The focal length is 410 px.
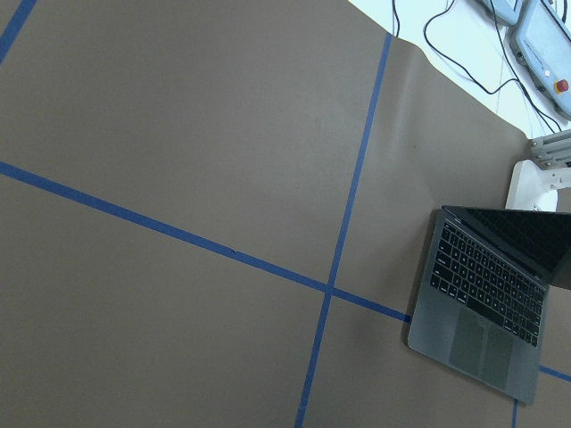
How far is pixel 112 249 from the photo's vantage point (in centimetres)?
39.1

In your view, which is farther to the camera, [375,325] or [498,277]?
[498,277]

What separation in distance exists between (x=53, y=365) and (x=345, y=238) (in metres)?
0.341

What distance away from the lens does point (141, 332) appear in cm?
39.4

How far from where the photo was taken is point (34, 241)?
1.182 feet

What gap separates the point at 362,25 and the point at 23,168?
472 millimetres

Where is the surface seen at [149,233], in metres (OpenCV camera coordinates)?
(-0.134, 0.017, 0.409)

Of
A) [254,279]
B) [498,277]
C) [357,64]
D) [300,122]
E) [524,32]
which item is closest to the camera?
[254,279]

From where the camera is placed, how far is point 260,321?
45.6cm

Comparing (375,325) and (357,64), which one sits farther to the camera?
(357,64)

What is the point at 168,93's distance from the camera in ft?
1.436

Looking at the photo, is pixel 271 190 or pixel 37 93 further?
pixel 271 190

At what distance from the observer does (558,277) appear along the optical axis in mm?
678

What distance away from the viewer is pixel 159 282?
0.408 metres

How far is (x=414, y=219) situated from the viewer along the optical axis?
59.4cm

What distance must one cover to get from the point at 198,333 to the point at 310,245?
0.544ft

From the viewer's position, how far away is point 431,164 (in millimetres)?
627

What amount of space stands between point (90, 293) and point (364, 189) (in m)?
0.351

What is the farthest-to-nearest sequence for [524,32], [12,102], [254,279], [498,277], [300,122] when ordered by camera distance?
[524,32]
[498,277]
[300,122]
[254,279]
[12,102]

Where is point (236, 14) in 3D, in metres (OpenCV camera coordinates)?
(-0.058, -0.239, 0.491)

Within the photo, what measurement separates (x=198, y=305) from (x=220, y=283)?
0.033 m

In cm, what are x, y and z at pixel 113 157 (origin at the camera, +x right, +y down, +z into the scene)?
(-16.7, -5.7, 40.2)

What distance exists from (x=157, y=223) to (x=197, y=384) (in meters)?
0.166
